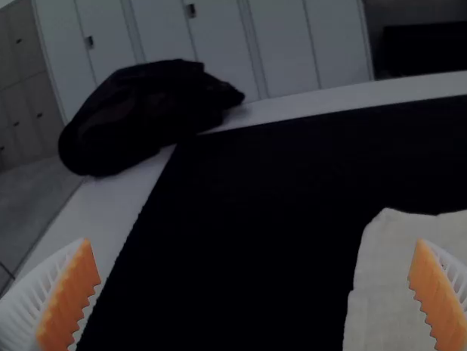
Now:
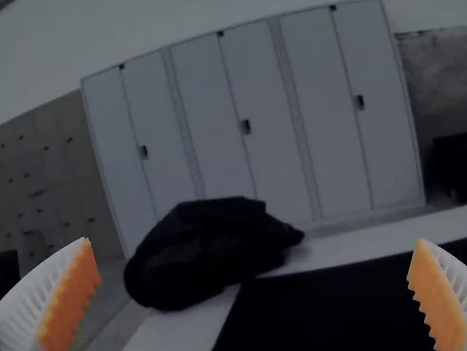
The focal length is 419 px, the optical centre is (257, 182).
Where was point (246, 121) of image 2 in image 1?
[191, 5]
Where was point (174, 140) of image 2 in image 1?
[119, 28]
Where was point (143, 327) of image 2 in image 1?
[77, 196]
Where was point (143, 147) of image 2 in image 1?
[89, 37]
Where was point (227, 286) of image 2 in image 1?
[164, 147]
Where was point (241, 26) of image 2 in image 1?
out of view
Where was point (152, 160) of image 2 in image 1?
[97, 49]
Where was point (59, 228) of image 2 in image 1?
[9, 129]
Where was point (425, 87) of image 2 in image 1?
out of view
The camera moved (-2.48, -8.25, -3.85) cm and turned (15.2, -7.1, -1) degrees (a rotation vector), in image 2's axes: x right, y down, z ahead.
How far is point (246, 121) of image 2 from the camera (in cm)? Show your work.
Same point in image 1: (191, 5)
Lens distortion: too large to triangulate
Depth ≈ 365.3 cm
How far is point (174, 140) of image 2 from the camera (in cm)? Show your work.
Same point in image 1: (119, 28)
Lens distortion: too large to triangulate
Depth ≈ 379.8 cm
